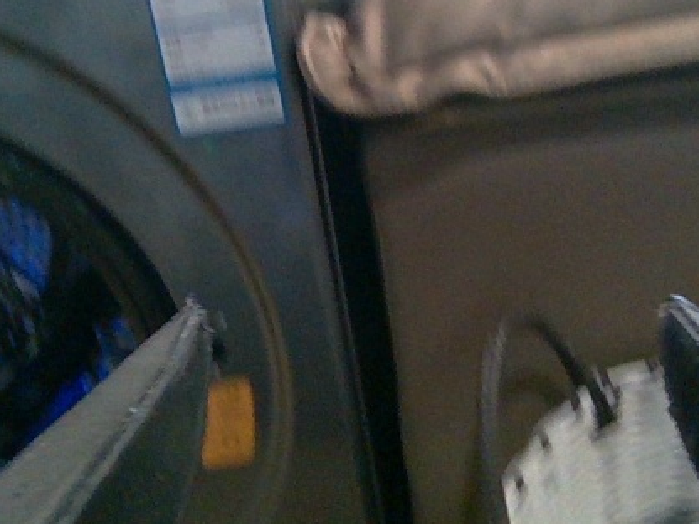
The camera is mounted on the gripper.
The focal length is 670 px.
Prompt: displacement to the white-and-grey woven basket at (614, 482), fingertip origin, gripper axes
Use cm. Round it.
Response: 15 centimeters right / 31 centimeters down / 19 centimeters forward

